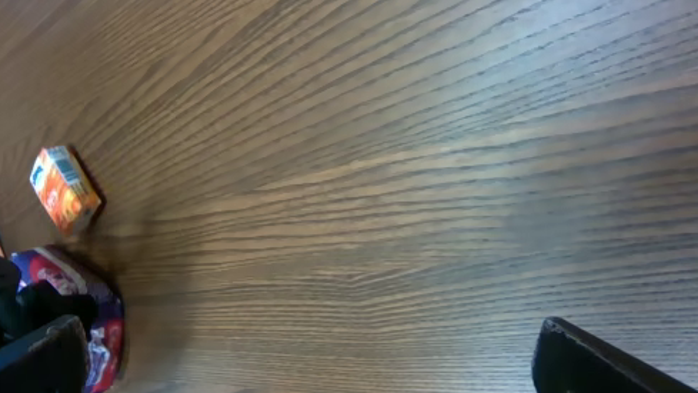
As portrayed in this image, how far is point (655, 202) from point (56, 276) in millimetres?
481

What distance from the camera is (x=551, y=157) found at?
243 millimetres

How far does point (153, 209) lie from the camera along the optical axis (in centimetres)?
39.9

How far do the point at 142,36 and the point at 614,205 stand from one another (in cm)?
34.5

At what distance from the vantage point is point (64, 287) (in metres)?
0.429

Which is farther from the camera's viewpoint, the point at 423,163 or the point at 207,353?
the point at 207,353

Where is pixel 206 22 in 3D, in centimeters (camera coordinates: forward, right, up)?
(32.2, -10.3, 12.6)

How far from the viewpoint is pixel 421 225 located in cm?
28.4

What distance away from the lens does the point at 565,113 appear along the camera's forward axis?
0.769 ft

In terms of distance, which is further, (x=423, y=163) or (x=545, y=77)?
(x=423, y=163)

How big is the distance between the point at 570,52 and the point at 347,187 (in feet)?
0.476

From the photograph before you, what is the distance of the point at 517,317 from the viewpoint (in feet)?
0.894

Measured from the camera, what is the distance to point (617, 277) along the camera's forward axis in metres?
0.243

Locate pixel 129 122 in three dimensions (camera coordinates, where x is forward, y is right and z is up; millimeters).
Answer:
(387, -192, 65)

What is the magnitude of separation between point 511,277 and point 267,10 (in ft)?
0.728

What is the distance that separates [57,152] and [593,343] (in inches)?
18.41

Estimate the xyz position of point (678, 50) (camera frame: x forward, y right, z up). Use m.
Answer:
(0.209, 0.142, 0.063)

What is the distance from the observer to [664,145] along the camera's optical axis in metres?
0.220

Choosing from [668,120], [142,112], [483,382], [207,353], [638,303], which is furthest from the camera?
[207,353]

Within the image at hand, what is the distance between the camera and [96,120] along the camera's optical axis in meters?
0.408

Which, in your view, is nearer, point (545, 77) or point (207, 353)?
point (545, 77)

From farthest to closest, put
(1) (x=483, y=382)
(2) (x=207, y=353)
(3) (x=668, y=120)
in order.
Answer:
(2) (x=207, y=353) → (1) (x=483, y=382) → (3) (x=668, y=120)

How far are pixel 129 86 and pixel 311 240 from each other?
0.690 ft
